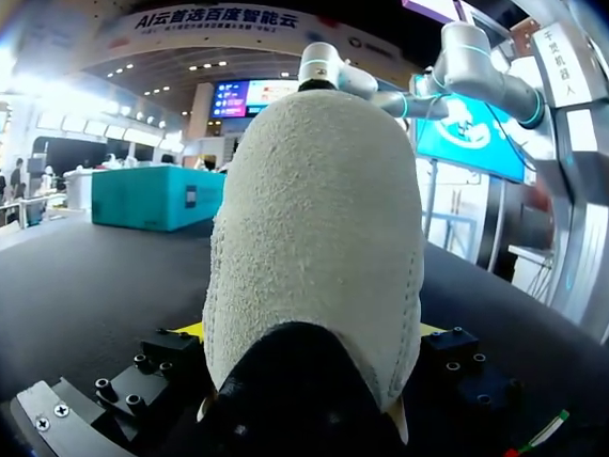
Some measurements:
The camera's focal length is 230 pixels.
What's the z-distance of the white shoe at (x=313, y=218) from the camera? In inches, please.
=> From the lens, the white shoe at (x=313, y=218) is about 2.1 in away.
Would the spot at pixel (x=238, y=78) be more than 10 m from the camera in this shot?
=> No.
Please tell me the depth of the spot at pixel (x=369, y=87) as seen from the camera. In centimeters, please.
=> The camera is separated from the spot at pixel (x=369, y=87) by 47.7 cm.
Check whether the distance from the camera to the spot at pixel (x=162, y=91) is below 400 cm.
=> No.
